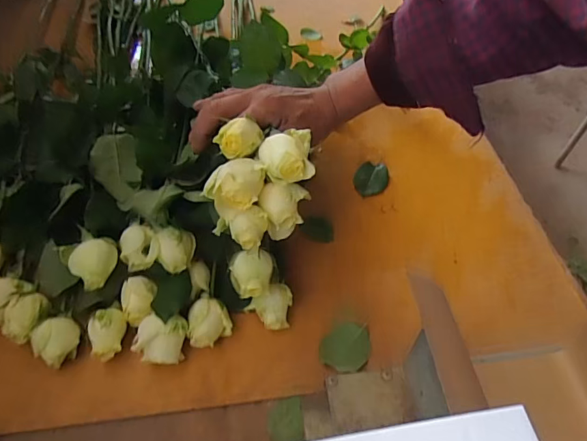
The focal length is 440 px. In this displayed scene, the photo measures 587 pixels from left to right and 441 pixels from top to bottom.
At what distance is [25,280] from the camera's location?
1.619 feet

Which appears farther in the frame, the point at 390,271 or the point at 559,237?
the point at 559,237

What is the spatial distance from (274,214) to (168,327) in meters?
0.162

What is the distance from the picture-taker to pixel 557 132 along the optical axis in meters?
1.764

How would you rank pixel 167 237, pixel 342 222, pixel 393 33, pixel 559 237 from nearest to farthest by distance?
pixel 393 33
pixel 167 237
pixel 342 222
pixel 559 237

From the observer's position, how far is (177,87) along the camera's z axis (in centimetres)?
52.8

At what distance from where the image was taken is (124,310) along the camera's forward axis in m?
0.467

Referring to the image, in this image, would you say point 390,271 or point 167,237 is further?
point 390,271

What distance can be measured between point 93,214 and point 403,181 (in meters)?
0.409

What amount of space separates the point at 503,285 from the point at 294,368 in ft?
0.903

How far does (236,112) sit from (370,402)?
310mm

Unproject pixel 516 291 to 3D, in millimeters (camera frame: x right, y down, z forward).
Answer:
(271, 86, 537)

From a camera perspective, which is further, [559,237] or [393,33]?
[559,237]

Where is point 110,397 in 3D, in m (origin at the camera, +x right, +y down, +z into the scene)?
(-0.180, 0.174, 0.447)

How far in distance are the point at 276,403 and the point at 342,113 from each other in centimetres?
30.2

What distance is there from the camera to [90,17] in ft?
2.720

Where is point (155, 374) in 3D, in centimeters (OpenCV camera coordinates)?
(-14.0, 15.6, 46.1)

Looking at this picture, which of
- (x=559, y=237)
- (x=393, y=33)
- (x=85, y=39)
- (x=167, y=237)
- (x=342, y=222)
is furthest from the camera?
(x=559, y=237)

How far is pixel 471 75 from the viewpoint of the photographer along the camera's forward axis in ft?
1.341

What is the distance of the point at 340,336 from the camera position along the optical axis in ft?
1.597

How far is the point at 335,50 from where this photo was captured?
847mm

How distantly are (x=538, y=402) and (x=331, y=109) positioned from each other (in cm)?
35.5

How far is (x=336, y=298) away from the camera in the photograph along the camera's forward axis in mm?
521
